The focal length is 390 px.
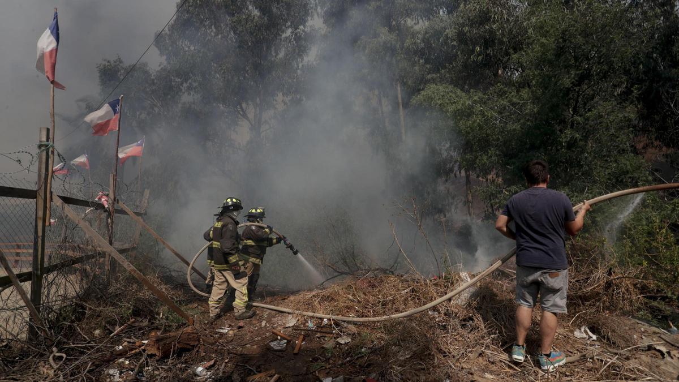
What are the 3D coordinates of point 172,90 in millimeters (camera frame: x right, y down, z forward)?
(-9111, -5476, 21156)

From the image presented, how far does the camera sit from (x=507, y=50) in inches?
434

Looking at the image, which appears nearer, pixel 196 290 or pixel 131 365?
pixel 131 365

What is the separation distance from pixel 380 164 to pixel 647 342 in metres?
14.9

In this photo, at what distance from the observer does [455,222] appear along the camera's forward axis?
52.5 feet

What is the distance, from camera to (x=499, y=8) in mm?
10844

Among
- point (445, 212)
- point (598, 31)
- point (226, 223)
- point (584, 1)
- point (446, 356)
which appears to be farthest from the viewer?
point (445, 212)

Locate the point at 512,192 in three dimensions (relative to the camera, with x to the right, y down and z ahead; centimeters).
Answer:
(354, 2, 793)

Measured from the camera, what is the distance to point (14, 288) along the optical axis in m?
3.53

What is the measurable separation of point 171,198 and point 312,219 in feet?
26.3

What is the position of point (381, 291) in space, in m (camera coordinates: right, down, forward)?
(0.46, 1.11, 4.30)

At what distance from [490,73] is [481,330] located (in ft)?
34.0

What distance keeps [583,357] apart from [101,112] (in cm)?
693

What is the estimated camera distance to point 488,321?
3.53 meters

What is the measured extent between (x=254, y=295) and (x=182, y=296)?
150 centimetres

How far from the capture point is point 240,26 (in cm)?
1912

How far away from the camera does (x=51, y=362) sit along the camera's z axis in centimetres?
323

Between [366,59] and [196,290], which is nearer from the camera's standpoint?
[196,290]

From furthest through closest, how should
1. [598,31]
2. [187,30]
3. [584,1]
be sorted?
[187,30] > [584,1] > [598,31]

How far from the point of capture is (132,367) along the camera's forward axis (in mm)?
3365

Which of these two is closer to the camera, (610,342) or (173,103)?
(610,342)

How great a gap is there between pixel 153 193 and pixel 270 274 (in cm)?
1100

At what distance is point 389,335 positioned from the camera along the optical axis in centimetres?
341
